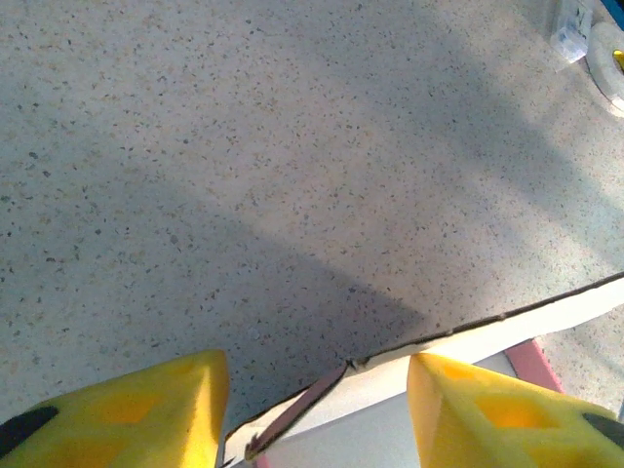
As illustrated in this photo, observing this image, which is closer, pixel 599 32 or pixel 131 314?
pixel 131 314

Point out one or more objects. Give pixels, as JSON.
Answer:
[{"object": "paper box", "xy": [487, 336]}]

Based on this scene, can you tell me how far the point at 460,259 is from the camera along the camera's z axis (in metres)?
0.301

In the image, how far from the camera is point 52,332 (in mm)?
184

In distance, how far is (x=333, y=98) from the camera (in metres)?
0.290

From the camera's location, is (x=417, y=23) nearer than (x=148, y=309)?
No

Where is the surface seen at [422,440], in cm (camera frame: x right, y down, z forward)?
(2.4, 4.6, 8.3)

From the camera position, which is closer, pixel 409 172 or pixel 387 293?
pixel 387 293

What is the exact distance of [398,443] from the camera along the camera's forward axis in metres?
0.242

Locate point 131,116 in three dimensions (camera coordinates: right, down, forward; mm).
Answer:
(-108, -70, 225)

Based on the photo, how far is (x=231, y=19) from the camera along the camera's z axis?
270mm

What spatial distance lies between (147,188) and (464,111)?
0.282 meters

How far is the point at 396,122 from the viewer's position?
0.310 m

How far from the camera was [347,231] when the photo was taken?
266mm

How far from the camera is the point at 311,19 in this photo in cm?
30.0

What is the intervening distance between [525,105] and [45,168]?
1.375ft

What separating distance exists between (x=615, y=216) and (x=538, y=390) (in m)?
0.441

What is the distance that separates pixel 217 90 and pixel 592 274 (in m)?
0.378
